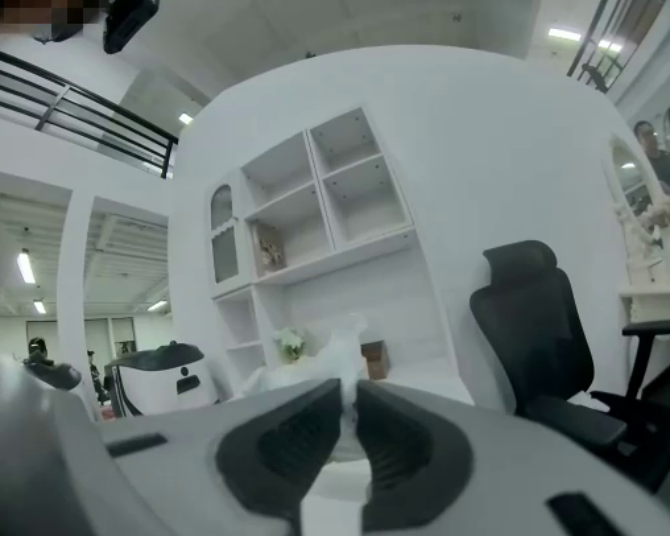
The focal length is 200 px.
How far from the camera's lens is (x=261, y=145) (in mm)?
1233

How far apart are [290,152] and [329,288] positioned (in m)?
0.72

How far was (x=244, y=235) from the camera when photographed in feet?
2.85

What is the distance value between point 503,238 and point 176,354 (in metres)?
1.74

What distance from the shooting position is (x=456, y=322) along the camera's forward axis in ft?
2.38

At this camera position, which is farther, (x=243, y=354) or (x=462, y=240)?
(x=243, y=354)

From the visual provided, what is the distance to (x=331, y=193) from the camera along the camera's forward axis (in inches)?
32.75

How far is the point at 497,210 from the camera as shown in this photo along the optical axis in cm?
70.7

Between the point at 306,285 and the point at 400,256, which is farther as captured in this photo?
the point at 306,285

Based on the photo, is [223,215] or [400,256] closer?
[400,256]

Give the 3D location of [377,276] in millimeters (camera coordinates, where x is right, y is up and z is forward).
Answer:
(191, -38, 876)

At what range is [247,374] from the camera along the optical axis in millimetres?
919

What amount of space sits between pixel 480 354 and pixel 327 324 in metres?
0.71

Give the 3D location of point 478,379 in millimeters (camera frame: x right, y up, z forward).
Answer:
(614, -478, 652)

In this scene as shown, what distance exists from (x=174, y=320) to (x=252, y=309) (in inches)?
38.35

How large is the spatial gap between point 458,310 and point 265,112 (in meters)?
1.80

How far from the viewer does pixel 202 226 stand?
54.24 inches

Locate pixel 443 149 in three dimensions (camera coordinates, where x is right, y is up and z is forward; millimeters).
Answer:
(516, 592, 822)

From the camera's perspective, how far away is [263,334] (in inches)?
30.98

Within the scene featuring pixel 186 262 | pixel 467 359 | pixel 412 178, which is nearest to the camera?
pixel 467 359

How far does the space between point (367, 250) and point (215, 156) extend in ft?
5.17

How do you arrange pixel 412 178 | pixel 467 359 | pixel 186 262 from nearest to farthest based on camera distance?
1. pixel 467 359
2. pixel 412 178
3. pixel 186 262

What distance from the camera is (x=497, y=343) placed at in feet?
1.66
